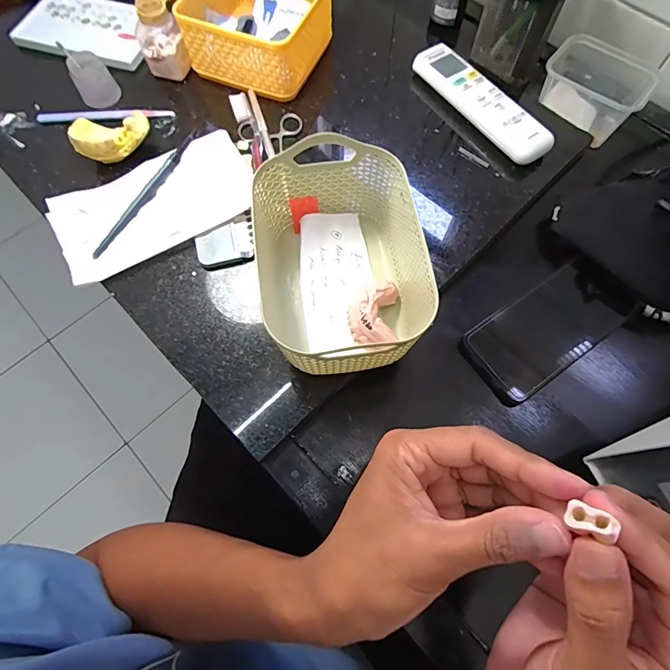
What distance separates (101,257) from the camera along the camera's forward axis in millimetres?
371

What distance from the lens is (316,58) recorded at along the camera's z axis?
1.470ft

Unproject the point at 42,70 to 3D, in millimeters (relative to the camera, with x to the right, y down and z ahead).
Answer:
(-344, -312, 475)

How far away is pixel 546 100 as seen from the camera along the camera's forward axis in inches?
17.53

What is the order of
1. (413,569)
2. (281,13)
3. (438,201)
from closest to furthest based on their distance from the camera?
(413,569), (438,201), (281,13)

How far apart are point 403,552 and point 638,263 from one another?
0.343 meters

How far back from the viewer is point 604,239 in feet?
1.197

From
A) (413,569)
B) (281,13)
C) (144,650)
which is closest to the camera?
(413,569)

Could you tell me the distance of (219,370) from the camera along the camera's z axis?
0.330 meters

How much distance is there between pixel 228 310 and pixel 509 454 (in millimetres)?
258

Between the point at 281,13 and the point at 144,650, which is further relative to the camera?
the point at 281,13

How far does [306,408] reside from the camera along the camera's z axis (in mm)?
318

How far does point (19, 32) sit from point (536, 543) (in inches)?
28.15

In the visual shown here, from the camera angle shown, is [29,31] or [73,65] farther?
[29,31]

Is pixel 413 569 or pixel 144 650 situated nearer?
pixel 413 569

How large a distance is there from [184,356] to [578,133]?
0.464 m

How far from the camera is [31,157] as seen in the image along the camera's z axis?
42.0 centimetres

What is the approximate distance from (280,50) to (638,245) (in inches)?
15.12

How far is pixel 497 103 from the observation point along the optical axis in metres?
0.408

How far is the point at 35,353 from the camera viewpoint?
46.35 inches

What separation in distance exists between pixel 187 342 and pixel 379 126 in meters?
0.301

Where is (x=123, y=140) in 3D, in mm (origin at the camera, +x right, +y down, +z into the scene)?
(-205, -189, 389)

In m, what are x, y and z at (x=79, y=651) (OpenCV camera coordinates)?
(-0.142, 0.176, 0.225)
